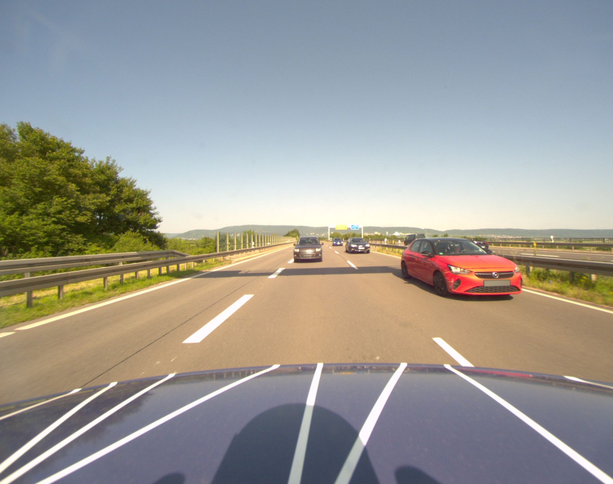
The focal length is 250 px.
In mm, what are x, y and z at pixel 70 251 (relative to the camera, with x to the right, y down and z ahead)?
(-11844, 469, 13252)

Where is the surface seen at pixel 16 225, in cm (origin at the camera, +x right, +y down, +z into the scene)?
(-1201, -68, 1106)

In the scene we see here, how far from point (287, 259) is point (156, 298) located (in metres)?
12.1

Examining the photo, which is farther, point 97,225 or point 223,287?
point 97,225

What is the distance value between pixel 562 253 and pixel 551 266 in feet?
59.9

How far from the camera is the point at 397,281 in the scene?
8679 mm

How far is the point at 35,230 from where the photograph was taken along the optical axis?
11.6m

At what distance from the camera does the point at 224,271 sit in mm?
13355

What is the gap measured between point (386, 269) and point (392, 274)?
36cm

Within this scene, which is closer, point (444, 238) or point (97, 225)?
point (97, 225)

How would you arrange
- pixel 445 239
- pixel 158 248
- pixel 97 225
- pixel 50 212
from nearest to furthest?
pixel 50 212, pixel 97 225, pixel 158 248, pixel 445 239

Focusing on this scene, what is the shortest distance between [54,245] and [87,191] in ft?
17.6

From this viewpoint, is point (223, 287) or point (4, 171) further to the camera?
point (4, 171)

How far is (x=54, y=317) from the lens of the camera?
6048 millimetres

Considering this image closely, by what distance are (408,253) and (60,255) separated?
15.5 m

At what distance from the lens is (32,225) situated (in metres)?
11.8

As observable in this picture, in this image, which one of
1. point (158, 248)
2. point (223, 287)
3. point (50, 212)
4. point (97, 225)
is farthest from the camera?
point (158, 248)

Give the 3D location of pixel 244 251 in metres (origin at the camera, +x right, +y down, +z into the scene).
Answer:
(-5.18, 0.84, 21.46)

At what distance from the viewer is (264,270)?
13089 millimetres

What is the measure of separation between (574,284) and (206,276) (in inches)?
515

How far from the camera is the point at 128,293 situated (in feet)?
27.2

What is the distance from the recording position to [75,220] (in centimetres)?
1336

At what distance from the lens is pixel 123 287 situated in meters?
8.89
